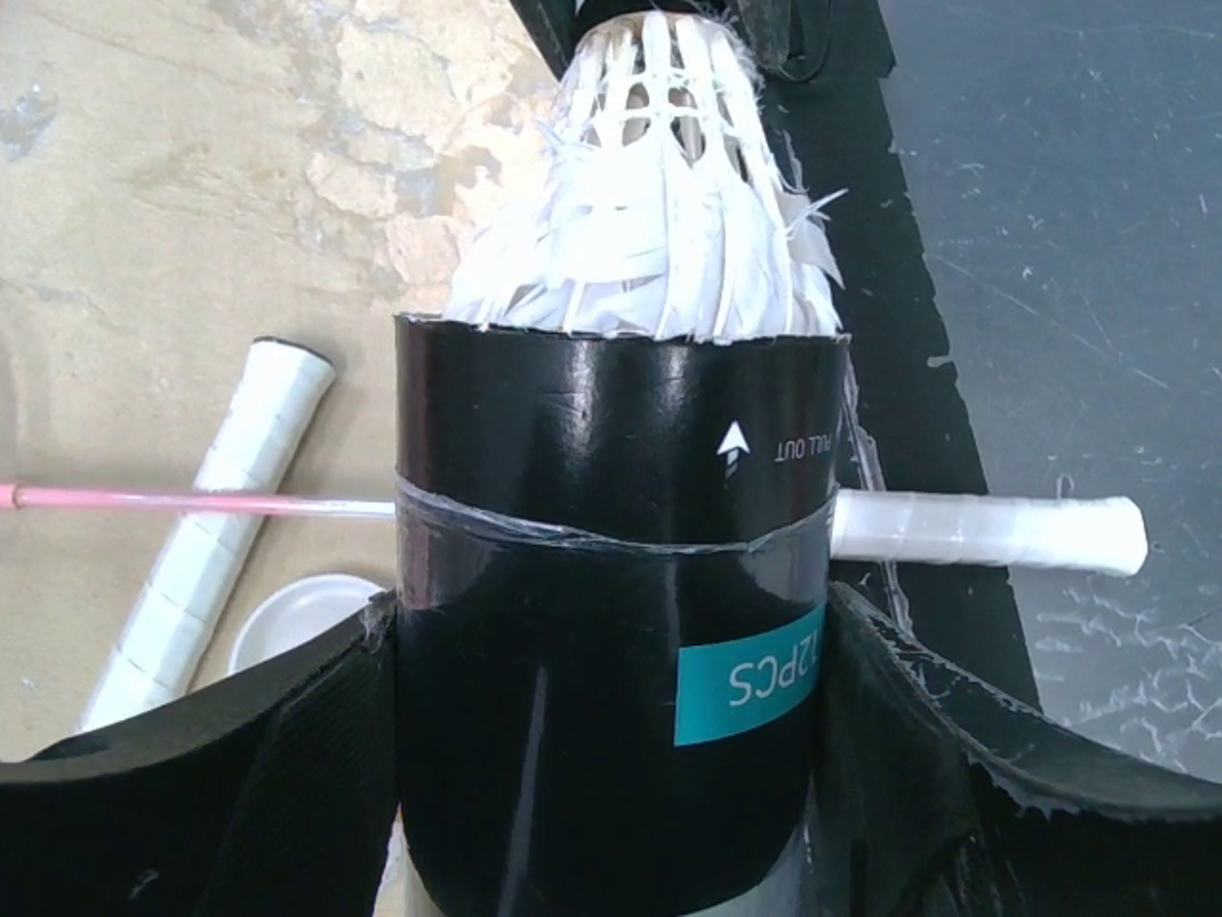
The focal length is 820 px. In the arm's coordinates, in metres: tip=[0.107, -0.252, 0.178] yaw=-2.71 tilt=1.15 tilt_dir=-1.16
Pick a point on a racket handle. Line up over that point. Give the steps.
Racket handle: pixel (892, 526)
Where the gripper would land: (633, 605)
Offset right in the image ≈ 0.095 m
Offset up in the image ≈ 0.051 m
Image right, in the arm's axes = (cos(yaw), sin(yaw)) = (cos(-2.71), sin(-2.71)) = (-0.908, -0.418)
Image up, in the arm's axes = (-sin(yaw), cos(yaw)) = (0.418, -0.908)
Move = offset right × image right + offset up × image up = 0.095 × (-0.908, -0.418) + 0.051 × (0.418, -0.908) = (-0.065, -0.086) m
Goal = tip + move = (0.107, -0.252) + (-0.065, -0.086) = (0.042, -0.338) m
Distance to move = √((-0.065)² + (-0.086)²) = 0.108 m
Lined up before the move (within 0.02 m)? 0.108 ≥ 0.02, so no
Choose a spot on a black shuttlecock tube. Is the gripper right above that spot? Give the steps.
Black shuttlecock tube: pixel (615, 459)
Where the gripper would land: (633, 605)
Offset right in the image ≈ -0.003 m
Offset up in the image ≈ 0.008 m
Image right, in the arm's axes = (cos(yaw), sin(yaw)) = (cos(-2.71), sin(-2.71)) = (-0.908, -0.418)
Image up, in the arm's axes = (-sin(yaw), cos(yaw)) = (0.418, -0.908)
Move = offset right × image right + offset up × image up = -0.003 × (-0.908, -0.418) + 0.008 × (0.418, -0.908) = (0.006, -0.006) m
Goal = tip + move = (0.107, -0.252) + (0.006, -0.006) = (0.113, -0.258) m
Distance to move = √(0.006² + (-0.006)²) = 0.008 m
Lined up (within 0.02 m)? 0.008 < 0.02, so yes
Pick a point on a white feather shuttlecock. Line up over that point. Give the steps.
White feather shuttlecock: pixel (667, 243)
Where the gripper would land: (633, 605)
Offset right in the image ≈ 0.002 m
Offset up in the image ≈ 0.036 m
Image right, in the arm's axes = (cos(yaw), sin(yaw)) = (cos(-2.71), sin(-2.71)) = (-0.908, -0.418)
Image up, in the arm's axes = (-sin(yaw), cos(yaw)) = (0.418, -0.908)
Move = offset right × image right + offset up × image up = 0.002 × (-0.908, -0.418) + 0.036 × (0.418, -0.908) = (0.013, -0.034) m
Goal = tip + move = (0.107, -0.252) + (0.013, -0.034) = (0.120, -0.286) m
Distance to move = √(0.013² + (-0.034)²) = 0.036 m
Lined up before the move (within 0.02 m)? 0.036 ≥ 0.02, so no
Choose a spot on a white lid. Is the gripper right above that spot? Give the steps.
White lid: pixel (312, 602)
Where the gripper would land: (633, 605)
Offset right in the image ≈ -0.115 m
Offset up in the image ≈ 0.022 m
Image right, in the arm's axes = (cos(yaw), sin(yaw)) = (cos(-2.71), sin(-2.71)) = (-0.908, -0.418)
Image up, in the arm's axes = (-sin(yaw), cos(yaw)) = (0.418, -0.908)
Move = offset right × image right + offset up × image up = -0.115 × (-0.908, -0.418) + 0.022 × (0.418, -0.908) = (0.114, 0.028) m
Goal = tip + move = (0.107, -0.252) + (0.114, 0.028) = (0.221, -0.224) m
Distance to move = √(0.114² + 0.028²) = 0.117 m
Lined up (within 0.02 m)? 0.117 ≥ 0.02, so no
